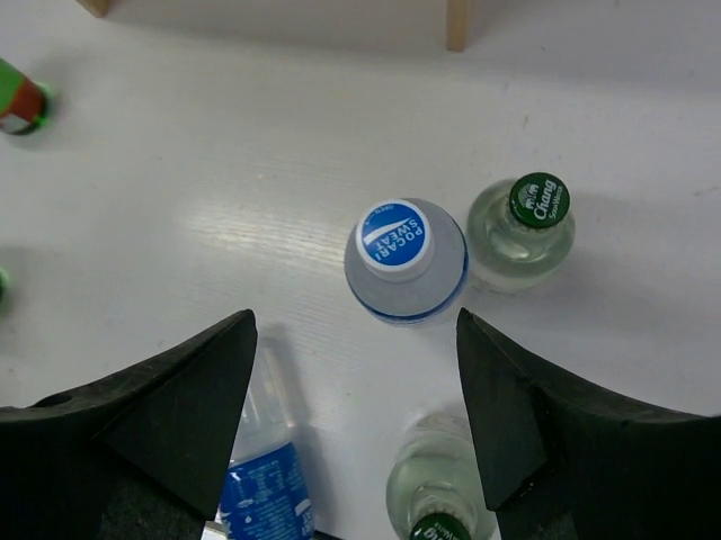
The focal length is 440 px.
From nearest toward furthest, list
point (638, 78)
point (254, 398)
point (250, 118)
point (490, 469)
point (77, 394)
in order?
point (77, 394)
point (490, 469)
point (254, 398)
point (638, 78)
point (250, 118)

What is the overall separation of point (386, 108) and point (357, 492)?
1.084 ft

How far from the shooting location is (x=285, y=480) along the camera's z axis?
32.2cm

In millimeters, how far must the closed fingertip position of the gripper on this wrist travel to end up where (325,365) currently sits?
238

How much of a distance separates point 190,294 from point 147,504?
1.148 feet

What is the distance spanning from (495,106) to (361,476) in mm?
333

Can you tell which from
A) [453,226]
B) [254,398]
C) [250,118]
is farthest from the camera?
[250,118]

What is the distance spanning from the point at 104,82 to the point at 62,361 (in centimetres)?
28.8

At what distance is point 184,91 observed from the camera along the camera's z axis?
441 millimetres

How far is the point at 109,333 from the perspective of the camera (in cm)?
41.5

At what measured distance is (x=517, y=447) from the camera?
0.280 feet

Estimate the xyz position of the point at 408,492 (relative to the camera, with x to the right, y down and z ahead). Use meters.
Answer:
(0.019, 0.111, 0.218)

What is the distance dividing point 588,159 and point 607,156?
0.049 feet

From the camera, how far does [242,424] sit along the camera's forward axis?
0.33m

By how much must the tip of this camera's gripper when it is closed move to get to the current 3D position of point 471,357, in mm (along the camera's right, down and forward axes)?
(34, 7, -24)

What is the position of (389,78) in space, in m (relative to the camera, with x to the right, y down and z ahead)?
(0.018, -0.175, 0.406)

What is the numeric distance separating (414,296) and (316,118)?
0.27 metres

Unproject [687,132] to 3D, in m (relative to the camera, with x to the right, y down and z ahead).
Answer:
(0.258, -0.110, 0.355)

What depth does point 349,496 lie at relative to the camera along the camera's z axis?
35.6cm

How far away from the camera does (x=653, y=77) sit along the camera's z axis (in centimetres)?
36.6

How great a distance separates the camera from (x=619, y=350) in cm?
33.9

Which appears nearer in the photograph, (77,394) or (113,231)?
(77,394)

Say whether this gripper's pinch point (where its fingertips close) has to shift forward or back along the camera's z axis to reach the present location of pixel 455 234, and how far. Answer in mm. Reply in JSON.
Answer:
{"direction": "forward", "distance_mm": 59}

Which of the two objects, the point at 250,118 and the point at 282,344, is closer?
the point at 282,344

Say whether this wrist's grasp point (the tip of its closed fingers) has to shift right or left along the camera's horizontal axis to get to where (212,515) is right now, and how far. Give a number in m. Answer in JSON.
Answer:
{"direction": "left", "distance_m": 0.035}

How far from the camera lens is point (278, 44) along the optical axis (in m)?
0.43

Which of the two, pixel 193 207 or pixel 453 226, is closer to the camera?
pixel 453 226
